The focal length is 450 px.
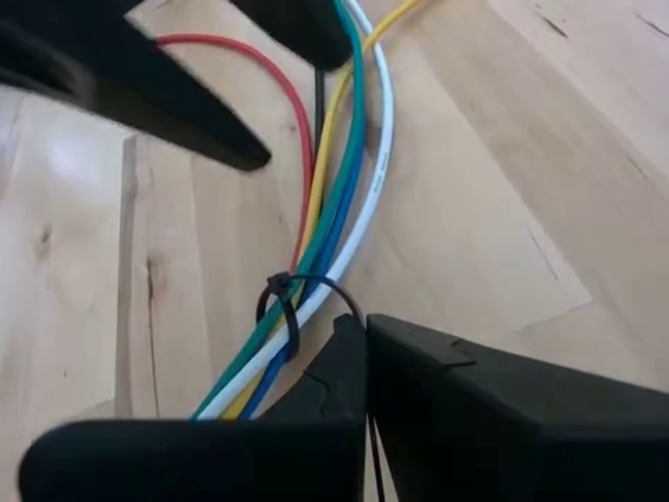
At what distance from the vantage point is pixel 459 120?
199mm

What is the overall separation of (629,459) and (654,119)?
0.171 metres

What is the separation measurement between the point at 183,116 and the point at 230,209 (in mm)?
130

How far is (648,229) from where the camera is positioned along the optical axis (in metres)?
0.150

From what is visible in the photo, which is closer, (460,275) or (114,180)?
(460,275)

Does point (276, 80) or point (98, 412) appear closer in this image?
point (98, 412)

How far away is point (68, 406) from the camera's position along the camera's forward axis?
18.5 centimetres

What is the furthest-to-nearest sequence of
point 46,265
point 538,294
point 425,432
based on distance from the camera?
point 46,265 → point 538,294 → point 425,432

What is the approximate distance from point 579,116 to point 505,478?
0.167 m

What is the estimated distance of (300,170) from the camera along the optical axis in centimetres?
21.4

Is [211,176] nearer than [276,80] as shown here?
Yes

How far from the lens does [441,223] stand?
17.5 centimetres

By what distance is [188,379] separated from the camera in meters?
0.174

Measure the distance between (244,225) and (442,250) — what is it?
90 mm

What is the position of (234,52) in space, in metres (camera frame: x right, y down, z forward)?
(-0.064, -0.127, 0.288)

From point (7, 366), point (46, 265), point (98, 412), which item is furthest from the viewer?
point (46, 265)

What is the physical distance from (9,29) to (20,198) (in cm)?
25.8

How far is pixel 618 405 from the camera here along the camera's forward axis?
53mm

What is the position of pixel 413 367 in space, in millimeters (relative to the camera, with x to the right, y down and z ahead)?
(13, 20, 78)

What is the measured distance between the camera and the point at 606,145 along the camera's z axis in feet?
0.558

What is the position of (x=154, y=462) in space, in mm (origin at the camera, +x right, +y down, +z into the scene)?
(-16, 18, 38)

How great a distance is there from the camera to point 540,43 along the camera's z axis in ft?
0.683

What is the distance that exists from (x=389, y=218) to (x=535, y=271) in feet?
0.191
